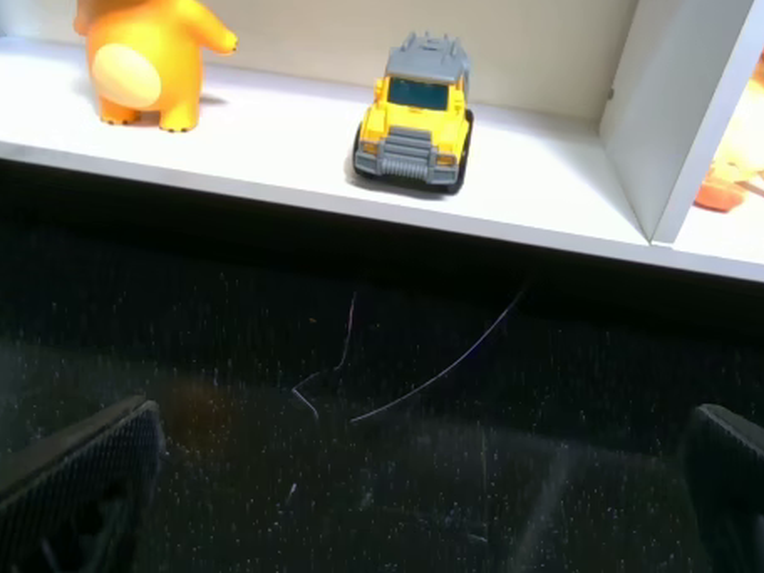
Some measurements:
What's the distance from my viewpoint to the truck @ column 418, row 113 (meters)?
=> 0.284 m
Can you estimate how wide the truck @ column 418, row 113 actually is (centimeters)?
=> 5.4 cm
